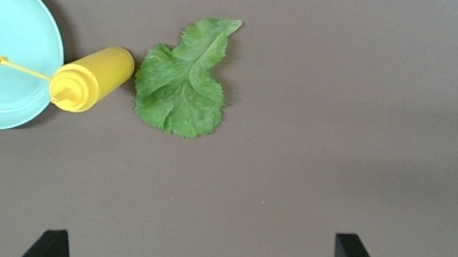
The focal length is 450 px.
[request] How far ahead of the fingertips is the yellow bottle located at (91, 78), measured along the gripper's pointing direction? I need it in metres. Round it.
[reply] 0.27 m.
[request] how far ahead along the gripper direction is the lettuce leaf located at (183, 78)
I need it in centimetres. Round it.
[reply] 39 cm.
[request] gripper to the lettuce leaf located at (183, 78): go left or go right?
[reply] Left.
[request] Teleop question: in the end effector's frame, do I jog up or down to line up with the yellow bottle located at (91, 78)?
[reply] Up.
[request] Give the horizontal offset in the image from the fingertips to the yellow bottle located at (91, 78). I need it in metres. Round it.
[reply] 0.12 m left.
